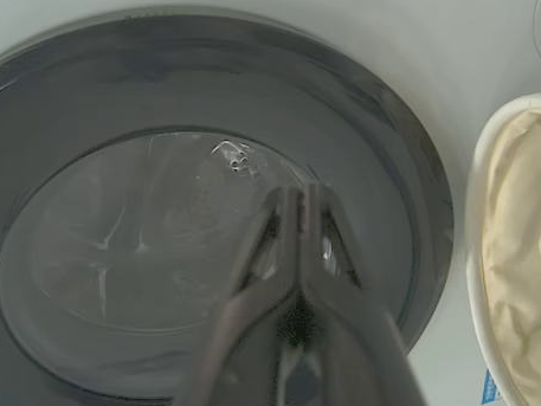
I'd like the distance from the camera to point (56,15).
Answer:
Its depth is about 16 in.
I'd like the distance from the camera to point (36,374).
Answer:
Its depth is about 22 in.
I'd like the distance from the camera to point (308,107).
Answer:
Its depth is about 17 in.
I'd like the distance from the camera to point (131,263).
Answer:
Its depth is about 22 in.
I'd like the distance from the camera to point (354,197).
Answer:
Its depth is about 19 in.
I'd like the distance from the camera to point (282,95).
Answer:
Its depth is about 17 in.
